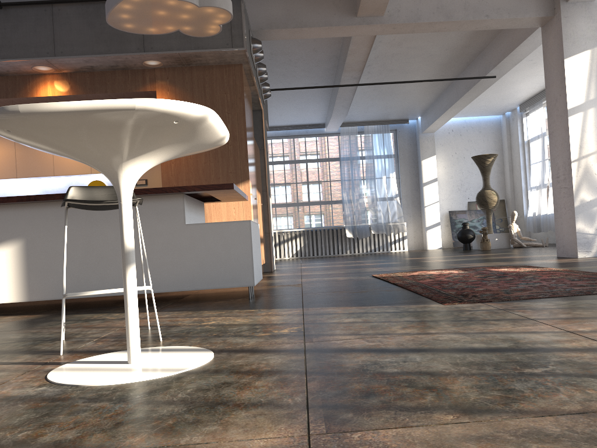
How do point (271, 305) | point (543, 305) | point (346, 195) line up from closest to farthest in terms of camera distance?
1. point (543, 305)
2. point (271, 305)
3. point (346, 195)

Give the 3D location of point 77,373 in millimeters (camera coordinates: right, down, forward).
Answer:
(-917, 519, 1946)

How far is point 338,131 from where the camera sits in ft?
51.9

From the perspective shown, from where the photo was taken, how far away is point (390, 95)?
42.3ft

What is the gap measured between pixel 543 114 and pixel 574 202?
297 inches

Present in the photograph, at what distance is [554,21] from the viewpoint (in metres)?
7.20

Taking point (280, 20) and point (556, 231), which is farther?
point (556, 231)

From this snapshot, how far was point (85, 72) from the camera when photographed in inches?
250

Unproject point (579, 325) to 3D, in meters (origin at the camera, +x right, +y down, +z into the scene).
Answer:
(1.14, 0.40, 2.28)

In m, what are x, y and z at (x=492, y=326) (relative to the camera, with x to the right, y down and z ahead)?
(0.80, 0.42, 2.38)

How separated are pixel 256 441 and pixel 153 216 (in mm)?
3403

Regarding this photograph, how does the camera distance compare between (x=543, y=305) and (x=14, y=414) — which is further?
(x=543, y=305)

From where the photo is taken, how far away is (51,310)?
4.49m

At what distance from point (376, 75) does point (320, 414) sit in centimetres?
1071

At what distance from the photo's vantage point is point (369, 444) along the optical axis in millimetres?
1104

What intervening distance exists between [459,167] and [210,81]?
11.1 m

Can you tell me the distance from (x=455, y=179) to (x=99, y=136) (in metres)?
15.0

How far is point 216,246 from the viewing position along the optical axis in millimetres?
4287

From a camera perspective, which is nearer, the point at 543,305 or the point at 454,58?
the point at 543,305

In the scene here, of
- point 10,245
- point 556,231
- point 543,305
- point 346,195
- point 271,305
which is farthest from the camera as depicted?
point 346,195

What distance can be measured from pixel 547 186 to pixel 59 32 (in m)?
12.3

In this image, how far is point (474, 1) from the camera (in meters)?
7.12

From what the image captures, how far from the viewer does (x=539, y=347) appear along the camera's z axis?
190cm
